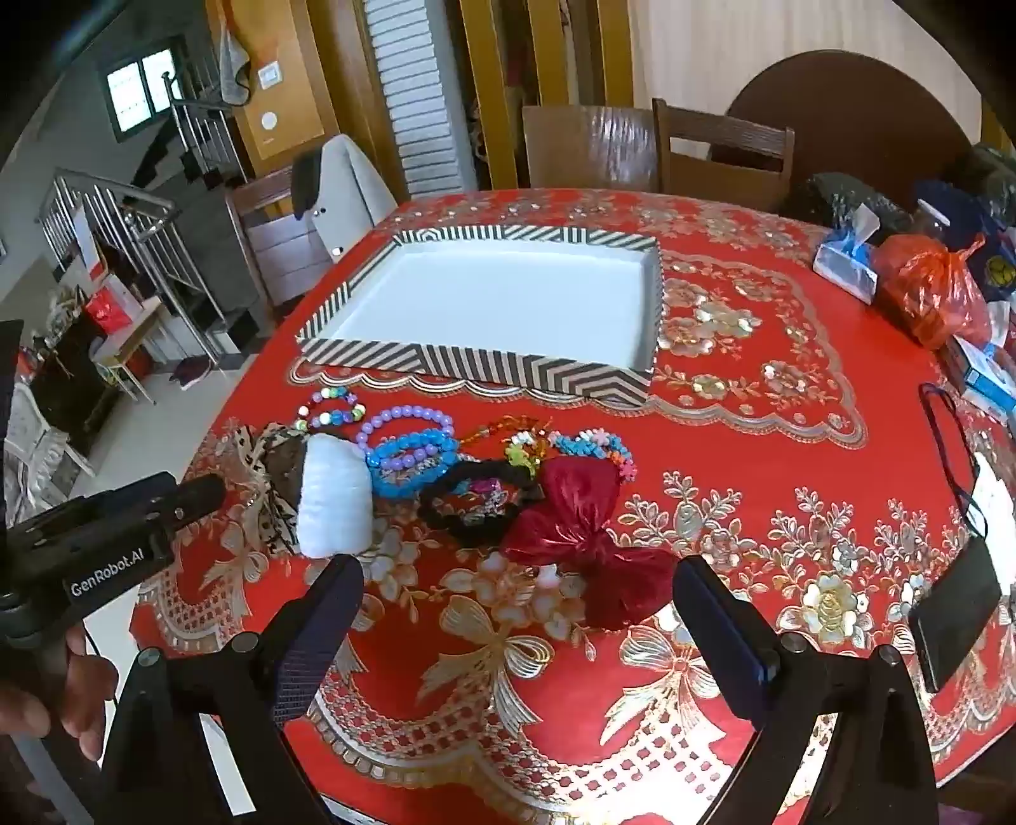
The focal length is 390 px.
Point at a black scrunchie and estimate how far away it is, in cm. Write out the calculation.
Location: (488, 531)
Endpoints: (448, 532), (504, 461)
Size in the image = √((504 − 448)² + (532 − 461)²) = 90 px
Physical size ≈ 5.5 cm
Depth = focal length × physical size ÷ size in the image = 390 × 5.5 ÷ 90 = 23.8 cm
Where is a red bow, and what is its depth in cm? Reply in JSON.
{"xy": [562, 531], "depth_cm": 21.0}
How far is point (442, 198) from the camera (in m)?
0.615
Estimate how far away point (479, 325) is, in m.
0.352
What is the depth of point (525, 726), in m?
0.170
